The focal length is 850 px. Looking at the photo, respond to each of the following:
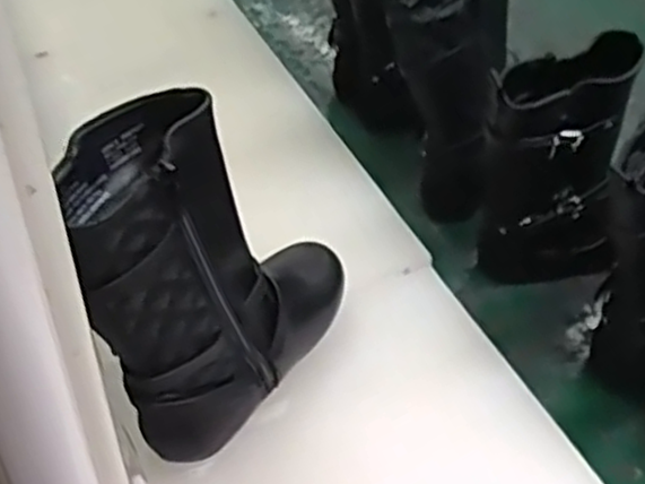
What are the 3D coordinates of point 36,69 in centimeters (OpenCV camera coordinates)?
(-29.4, -17.7, 88.0)

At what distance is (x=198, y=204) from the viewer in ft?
1.274

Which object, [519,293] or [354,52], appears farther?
[354,52]

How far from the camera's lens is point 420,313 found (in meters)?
0.563

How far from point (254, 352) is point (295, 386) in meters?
0.065

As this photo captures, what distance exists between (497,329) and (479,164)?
0.130 metres

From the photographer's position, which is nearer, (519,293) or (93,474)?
(93,474)

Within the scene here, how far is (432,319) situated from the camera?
55.9cm

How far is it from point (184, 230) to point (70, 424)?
0.345 feet

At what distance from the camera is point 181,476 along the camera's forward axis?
47.2 centimetres

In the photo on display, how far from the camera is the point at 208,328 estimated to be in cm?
43.6

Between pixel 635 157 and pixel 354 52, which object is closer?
pixel 635 157

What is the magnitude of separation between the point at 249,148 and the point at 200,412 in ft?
0.896

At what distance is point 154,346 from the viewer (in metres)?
0.411

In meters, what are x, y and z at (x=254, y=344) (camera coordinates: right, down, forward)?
(-0.038, 0.057, 0.470)

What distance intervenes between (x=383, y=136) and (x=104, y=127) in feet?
1.395

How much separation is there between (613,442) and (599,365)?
0.203 feet

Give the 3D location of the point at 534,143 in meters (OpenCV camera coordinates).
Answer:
(0.136, -0.063, 0.539)

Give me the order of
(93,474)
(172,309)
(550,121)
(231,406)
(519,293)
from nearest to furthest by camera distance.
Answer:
1. (93,474)
2. (172,309)
3. (231,406)
4. (550,121)
5. (519,293)

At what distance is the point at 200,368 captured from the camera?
440mm

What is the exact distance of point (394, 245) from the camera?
23.70 inches

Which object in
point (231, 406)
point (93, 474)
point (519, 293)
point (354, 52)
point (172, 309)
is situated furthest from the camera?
point (354, 52)

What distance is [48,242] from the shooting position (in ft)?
0.905
